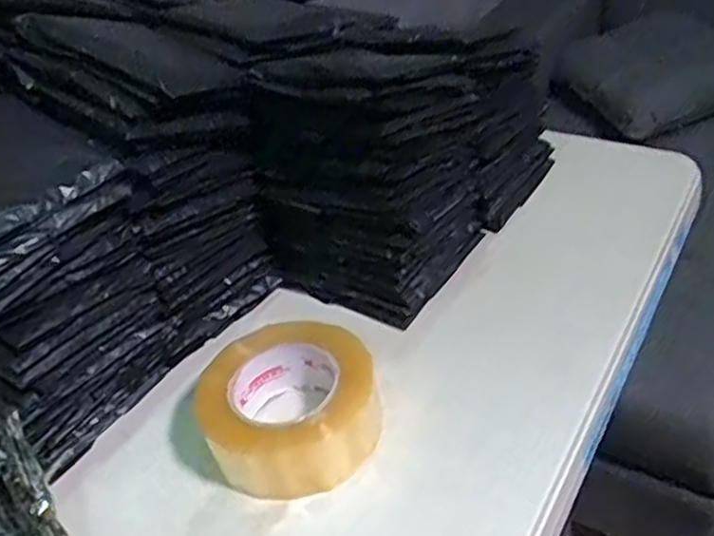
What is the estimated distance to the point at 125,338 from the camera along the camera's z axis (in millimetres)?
561

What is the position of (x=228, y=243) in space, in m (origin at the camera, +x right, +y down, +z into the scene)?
(-0.113, -0.021, 0.635)

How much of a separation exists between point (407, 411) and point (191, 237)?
0.226m

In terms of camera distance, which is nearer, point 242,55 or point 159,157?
point 159,157

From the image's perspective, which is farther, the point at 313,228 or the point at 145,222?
the point at 313,228

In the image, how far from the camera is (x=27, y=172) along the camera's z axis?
489 millimetres

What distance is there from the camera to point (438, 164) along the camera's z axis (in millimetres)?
621

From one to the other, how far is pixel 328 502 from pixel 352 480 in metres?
0.023

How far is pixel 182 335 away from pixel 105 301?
0.097 metres

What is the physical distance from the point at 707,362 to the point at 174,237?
0.749 m

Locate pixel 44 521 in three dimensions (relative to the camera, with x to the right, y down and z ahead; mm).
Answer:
(-201, 163, 468)

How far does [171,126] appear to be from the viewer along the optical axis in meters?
0.535

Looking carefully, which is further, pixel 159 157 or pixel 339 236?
pixel 339 236

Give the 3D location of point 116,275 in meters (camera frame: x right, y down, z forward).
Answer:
(-0.178, 0.005, 0.538)

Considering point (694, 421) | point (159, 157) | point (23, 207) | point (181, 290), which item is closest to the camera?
point (23, 207)

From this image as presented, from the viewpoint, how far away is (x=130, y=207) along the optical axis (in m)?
0.530

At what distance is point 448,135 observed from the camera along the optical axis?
0.619 meters

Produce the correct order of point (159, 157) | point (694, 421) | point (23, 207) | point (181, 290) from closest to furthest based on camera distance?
1. point (23, 207)
2. point (159, 157)
3. point (181, 290)
4. point (694, 421)

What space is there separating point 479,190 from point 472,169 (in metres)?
0.025

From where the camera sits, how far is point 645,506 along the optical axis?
106.3cm

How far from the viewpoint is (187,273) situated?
0.606 meters

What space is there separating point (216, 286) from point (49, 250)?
181 millimetres

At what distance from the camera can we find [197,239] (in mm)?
602
